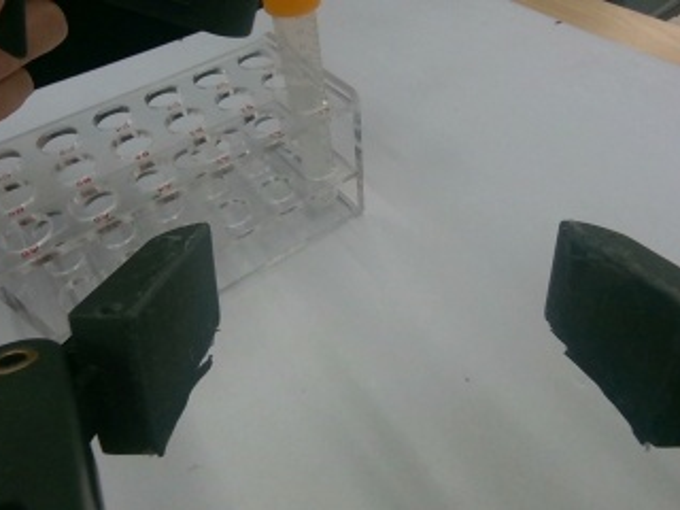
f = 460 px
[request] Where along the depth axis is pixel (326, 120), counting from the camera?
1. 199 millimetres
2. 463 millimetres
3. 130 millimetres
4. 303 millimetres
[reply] 1. 199 millimetres
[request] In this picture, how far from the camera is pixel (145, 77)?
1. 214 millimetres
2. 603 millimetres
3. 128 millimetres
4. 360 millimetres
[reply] 4. 360 millimetres
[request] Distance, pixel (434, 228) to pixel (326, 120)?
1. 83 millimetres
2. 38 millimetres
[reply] 1. 83 millimetres
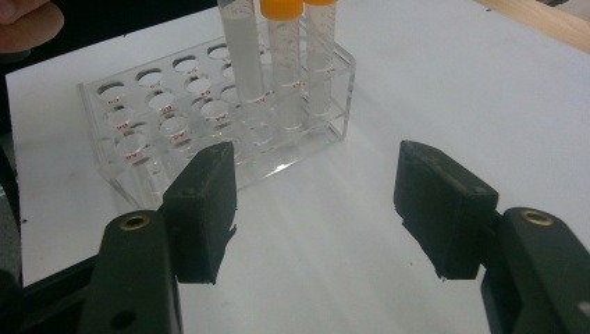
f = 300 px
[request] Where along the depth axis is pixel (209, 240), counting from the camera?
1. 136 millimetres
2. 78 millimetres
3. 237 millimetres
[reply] 2. 78 millimetres
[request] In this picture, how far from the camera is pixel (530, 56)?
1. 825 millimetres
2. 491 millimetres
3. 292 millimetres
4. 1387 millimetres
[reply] 3. 292 millimetres
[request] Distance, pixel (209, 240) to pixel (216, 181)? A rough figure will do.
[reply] 17 millimetres.
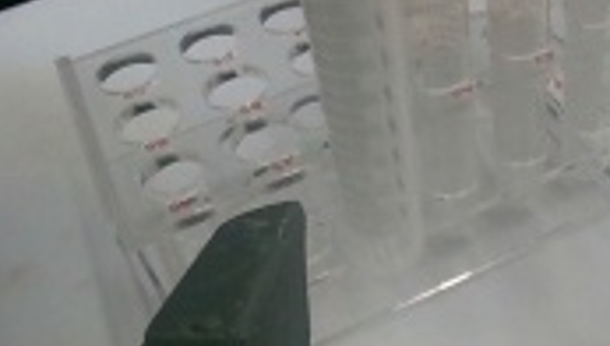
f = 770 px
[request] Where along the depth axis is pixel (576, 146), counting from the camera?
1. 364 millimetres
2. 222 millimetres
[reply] 2. 222 millimetres
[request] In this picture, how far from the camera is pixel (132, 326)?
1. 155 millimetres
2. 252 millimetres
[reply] 2. 252 millimetres
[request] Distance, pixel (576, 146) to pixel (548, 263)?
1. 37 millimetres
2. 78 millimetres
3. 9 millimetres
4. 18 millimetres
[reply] 1. 37 millimetres
